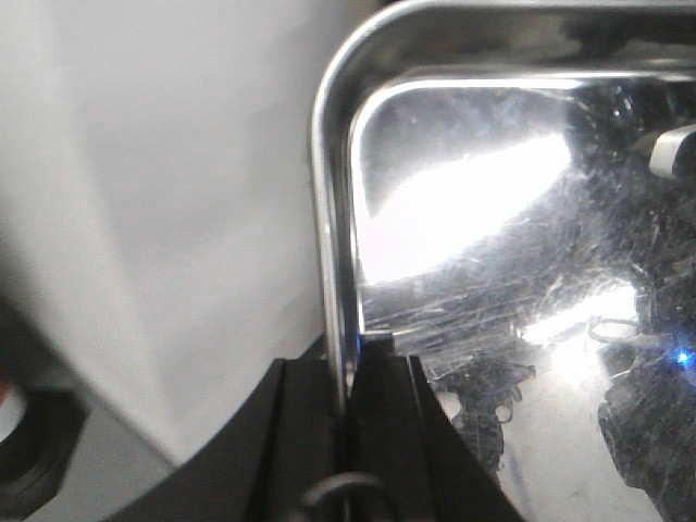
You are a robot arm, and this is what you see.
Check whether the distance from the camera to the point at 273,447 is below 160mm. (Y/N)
Y
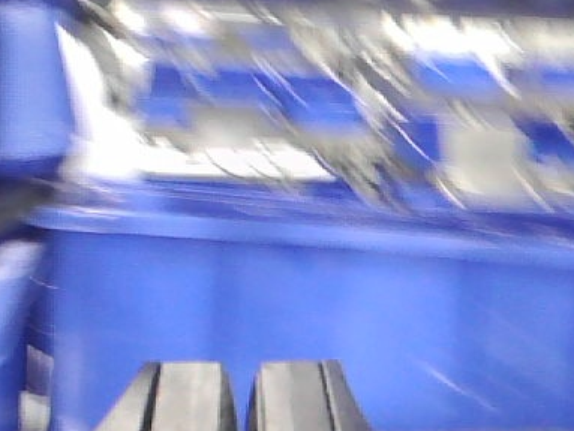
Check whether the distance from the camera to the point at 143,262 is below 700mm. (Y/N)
Y
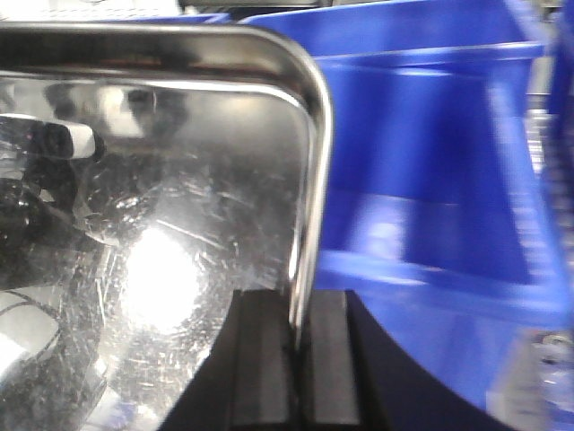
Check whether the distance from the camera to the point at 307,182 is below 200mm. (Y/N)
Y
